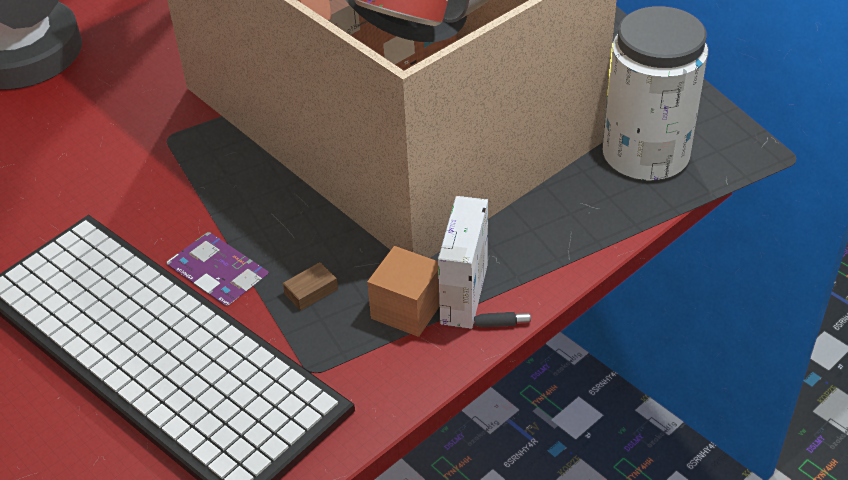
Please determine how far apart the surface at (x=669, y=392) and the surface at (x=144, y=401) are. Answer: approximately 119.3 cm
depth of the keyboard at (x=168, y=357) Answer: approximately 100.4 cm
Tell me the distance from the viewpoint to the card at (x=217, y=268). Answer: approximately 109.7 cm
Check whether the distance from the camera to the surface at (x=375, y=144) exceeds 200 cm. Answer: no
Hey, which is nearer the camera, the plug at (x=501, y=319) or the surface at (x=507, y=386)? Answer: the plug at (x=501, y=319)
Depth reading at the block at (x=404, y=291)? Answer: approximately 100.4 cm
depth check: the surface at (x=144, y=401) vs the surface at (x=669, y=392), which is farther Answer: the surface at (x=669, y=392)
